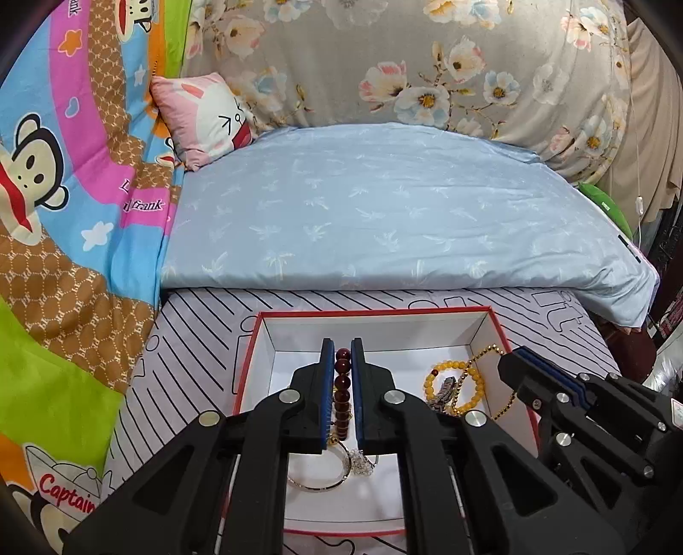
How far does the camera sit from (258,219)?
409mm

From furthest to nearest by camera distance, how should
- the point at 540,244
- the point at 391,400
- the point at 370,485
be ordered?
the point at 540,244 > the point at 370,485 > the point at 391,400

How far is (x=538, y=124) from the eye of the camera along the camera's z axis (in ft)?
2.34

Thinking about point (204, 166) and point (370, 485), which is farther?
point (204, 166)

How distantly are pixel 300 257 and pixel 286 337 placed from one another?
119mm

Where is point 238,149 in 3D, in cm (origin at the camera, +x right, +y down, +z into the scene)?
(-35.0, -43.2, 76.4)

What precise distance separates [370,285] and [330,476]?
22.1 cm

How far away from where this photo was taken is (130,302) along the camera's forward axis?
0.937 ft

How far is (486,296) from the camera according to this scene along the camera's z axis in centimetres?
32.4

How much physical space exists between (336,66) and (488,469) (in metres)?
1.04

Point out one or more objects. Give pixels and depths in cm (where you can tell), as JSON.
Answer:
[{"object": "dark-red bracelet", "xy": [342, 389]}, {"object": "box", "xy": [376, 314], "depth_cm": 23.5}]

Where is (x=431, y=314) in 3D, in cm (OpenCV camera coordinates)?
(8.5, 3.5, 23.6)

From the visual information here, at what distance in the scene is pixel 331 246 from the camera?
354mm

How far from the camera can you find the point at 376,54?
0.67 metres

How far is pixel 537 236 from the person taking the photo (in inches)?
15.60

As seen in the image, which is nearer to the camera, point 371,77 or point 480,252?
point 480,252

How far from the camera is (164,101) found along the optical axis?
506 millimetres

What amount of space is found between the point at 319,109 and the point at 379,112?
232 millimetres
